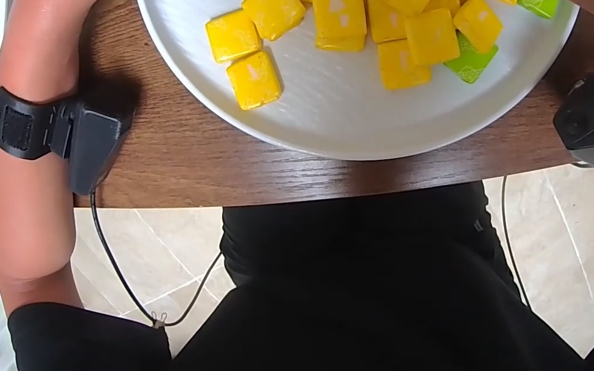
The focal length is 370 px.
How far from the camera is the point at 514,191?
0.944 m

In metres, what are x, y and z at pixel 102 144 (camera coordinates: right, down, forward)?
(-0.109, -0.018, 0.182)

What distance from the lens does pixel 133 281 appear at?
130.7 centimetres

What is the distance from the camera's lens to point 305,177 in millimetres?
209

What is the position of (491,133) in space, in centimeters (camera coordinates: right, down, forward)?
(10.7, -2.6, 18.0)

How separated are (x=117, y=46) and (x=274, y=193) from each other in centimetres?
13.2

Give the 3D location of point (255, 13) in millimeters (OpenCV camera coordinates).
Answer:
(-20, -75, 148)

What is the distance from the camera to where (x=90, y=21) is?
187 mm

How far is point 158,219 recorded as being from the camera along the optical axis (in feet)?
3.933

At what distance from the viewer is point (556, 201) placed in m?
0.933

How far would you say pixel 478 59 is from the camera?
5.73 inches

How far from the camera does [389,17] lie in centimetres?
14.5

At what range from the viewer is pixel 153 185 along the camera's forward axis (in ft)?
0.743
